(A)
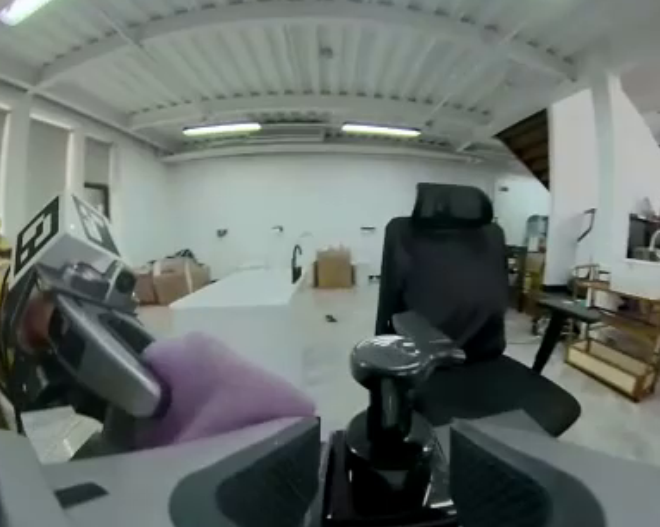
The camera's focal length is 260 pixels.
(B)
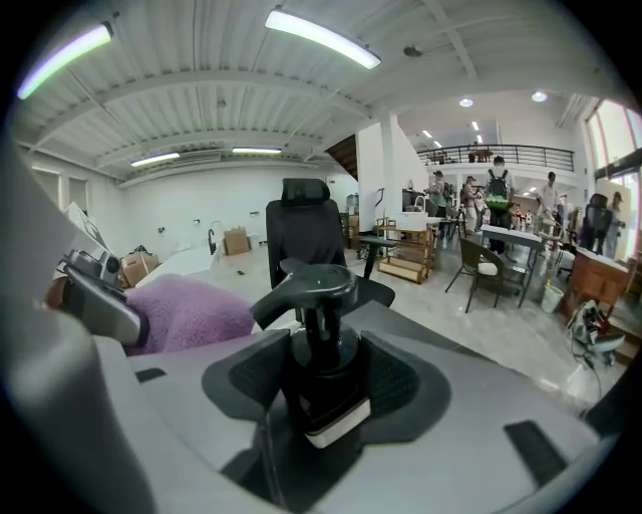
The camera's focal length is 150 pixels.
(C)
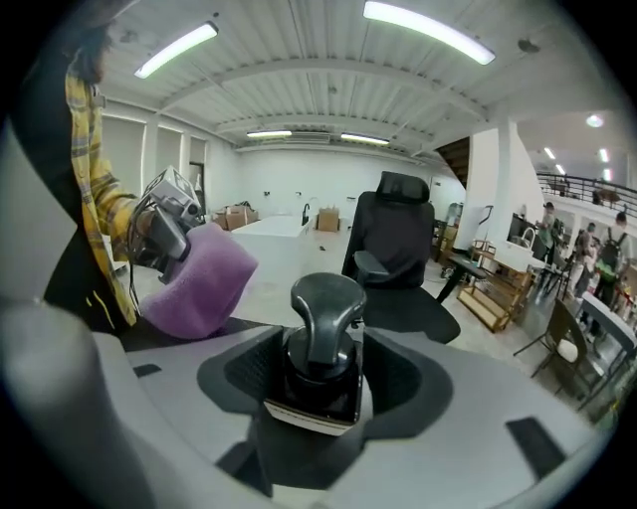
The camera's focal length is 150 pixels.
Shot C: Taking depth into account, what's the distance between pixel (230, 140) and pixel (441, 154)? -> Estimated: 608 centimeters.
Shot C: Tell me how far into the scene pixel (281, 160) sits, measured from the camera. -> Close to 452 centimeters.
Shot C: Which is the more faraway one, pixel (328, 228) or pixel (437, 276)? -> The more distant is pixel (328, 228).
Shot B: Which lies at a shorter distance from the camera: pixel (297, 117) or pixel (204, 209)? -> Should be pixel (297, 117).
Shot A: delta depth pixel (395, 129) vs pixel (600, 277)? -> Pixel (395, 129) is farther by 235 centimeters.
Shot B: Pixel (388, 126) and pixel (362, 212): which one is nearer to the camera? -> That would be pixel (388, 126).
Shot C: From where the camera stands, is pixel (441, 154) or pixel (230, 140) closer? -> It looks like pixel (441, 154) is nearer.
